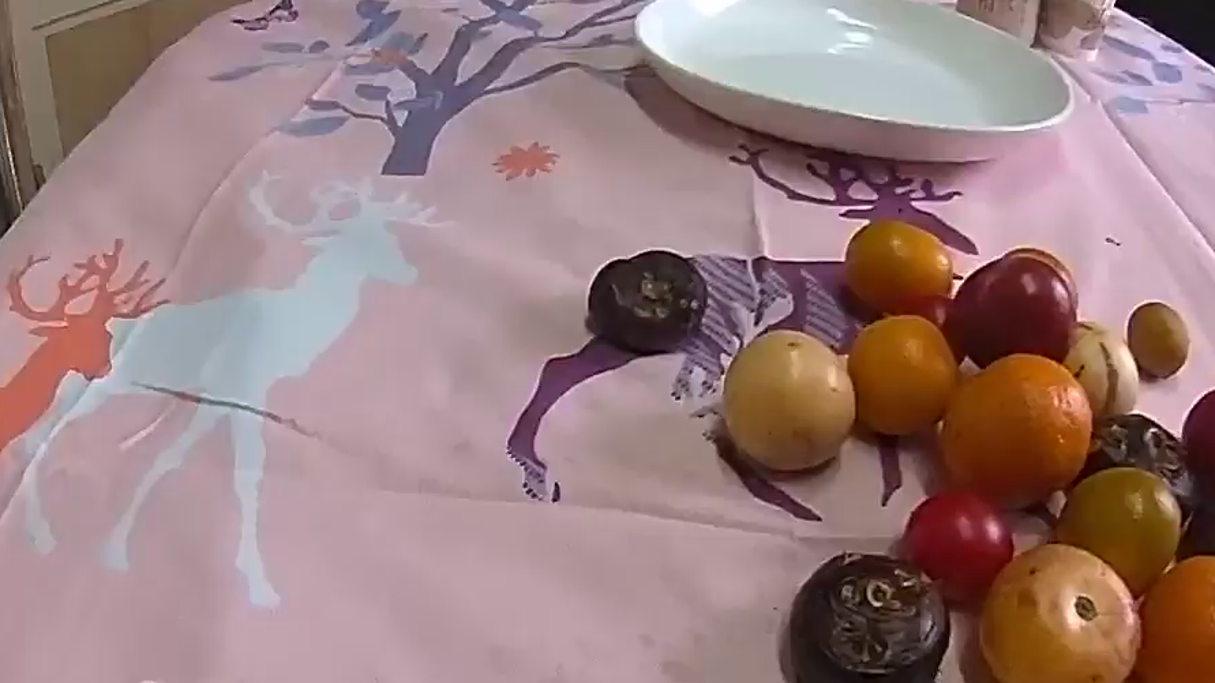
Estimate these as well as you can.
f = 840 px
Is the left half of the image free of the dark fruit located at 872,623?
Yes
The dark fruit located at 872,623 would linger in the frame longest under a pan in which direction, right or left?
Right
Would the white plate located at 818,63 appear on the right or left if this photo were shown unmirrored?
Right
To move the white plate located at 818,63 toward the middle of the image, do I slide it right or left?
Left
